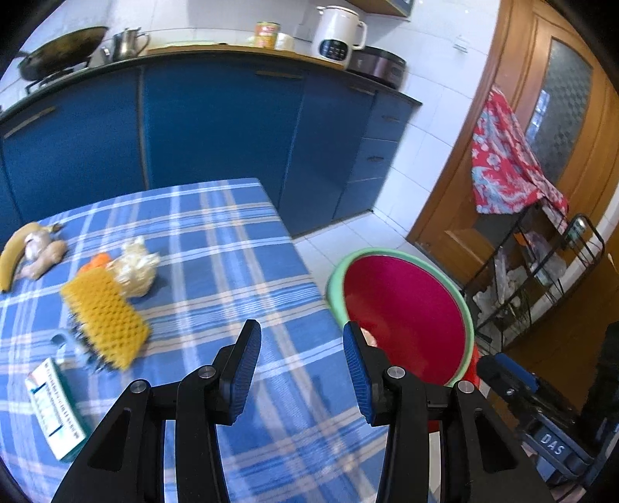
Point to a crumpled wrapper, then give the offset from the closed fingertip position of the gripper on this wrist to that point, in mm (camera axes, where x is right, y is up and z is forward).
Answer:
[137, 267], offset (-154, 32, 52)

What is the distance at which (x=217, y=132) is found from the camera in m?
0.530

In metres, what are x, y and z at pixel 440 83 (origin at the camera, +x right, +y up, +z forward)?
(0.699, 0.927, 0.806)

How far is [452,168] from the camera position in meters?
0.977

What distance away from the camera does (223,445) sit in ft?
0.447

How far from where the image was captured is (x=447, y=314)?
1.152 feet

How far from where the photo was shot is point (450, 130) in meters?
0.906

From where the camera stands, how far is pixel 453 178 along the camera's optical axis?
3.287ft

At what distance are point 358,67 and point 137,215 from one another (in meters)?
1.213

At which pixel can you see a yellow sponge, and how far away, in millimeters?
(105, 321), 137 millimeters

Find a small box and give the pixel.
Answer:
(54, 410)

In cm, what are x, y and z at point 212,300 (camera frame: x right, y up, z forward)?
(-9.2, -3.6, 22.6)

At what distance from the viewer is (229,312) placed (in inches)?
8.75

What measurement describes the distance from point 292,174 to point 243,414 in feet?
2.641

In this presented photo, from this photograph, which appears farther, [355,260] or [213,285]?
[355,260]

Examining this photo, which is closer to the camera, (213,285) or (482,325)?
(213,285)

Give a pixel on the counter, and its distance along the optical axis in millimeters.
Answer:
[232,271], 256 millimeters

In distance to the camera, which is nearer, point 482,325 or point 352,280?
point 352,280

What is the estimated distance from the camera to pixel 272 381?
7.26 inches

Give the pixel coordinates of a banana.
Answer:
[10,259]

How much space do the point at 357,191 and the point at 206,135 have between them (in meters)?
0.875

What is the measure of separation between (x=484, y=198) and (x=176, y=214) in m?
1.122
